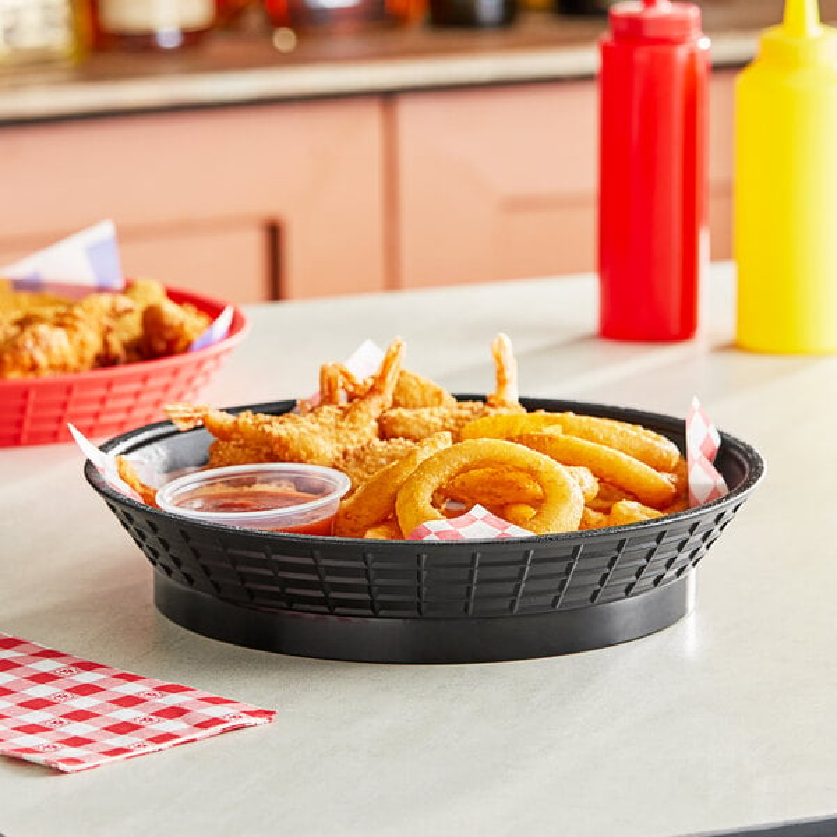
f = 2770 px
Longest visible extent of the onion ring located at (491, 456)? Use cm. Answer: Approx. 6.7 centimeters.
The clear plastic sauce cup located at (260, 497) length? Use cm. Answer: Approx. 7.4 centimeters.
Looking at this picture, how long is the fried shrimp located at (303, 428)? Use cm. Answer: Approx. 8.9 centimeters.
